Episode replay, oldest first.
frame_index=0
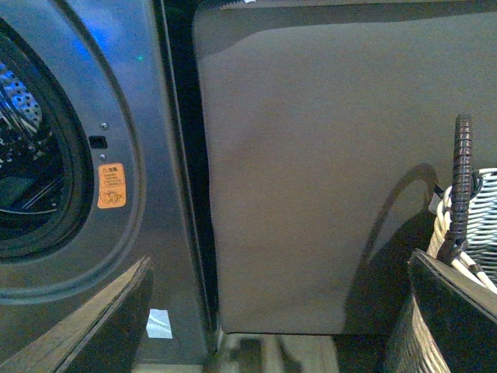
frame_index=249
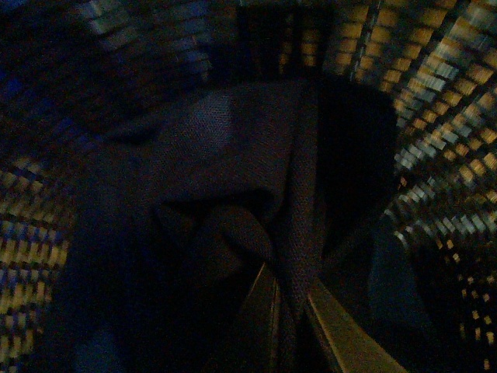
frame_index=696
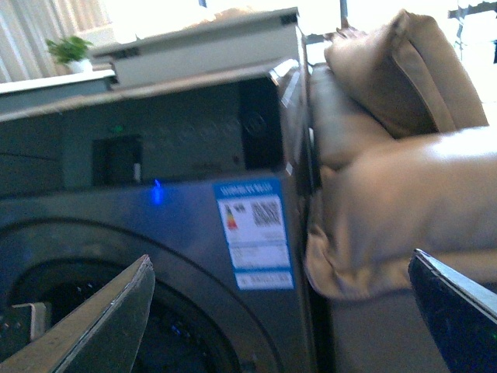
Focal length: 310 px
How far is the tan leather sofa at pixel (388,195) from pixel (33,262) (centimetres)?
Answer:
46.4
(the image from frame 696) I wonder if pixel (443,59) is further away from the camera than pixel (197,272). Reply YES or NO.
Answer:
YES.
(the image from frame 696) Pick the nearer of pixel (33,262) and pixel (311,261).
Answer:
pixel (311,261)
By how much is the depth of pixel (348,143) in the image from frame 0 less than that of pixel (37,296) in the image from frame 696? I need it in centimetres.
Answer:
9.6
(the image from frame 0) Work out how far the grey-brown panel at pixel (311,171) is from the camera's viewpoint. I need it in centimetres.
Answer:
38.1
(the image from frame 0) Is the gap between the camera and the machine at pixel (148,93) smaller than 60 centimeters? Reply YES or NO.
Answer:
YES.
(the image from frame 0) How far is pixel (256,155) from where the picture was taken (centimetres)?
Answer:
37.4
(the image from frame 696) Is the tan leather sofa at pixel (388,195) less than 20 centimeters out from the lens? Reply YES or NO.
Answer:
NO.
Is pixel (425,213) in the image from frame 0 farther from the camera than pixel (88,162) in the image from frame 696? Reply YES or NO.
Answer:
YES.
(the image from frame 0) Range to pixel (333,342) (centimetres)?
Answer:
56.7
